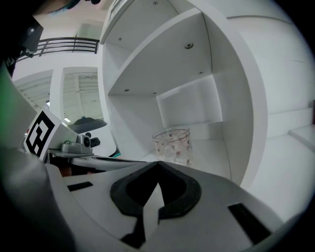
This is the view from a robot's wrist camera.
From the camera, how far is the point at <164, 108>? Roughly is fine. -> about 38 cm
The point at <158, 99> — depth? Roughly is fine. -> about 38 cm
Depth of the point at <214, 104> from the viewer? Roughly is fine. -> about 23 cm
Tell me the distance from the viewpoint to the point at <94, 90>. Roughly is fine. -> about 218 cm
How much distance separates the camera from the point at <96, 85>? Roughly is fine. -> about 197 cm
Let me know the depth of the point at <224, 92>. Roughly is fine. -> about 11 cm
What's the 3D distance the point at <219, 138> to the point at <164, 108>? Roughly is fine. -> about 28 cm
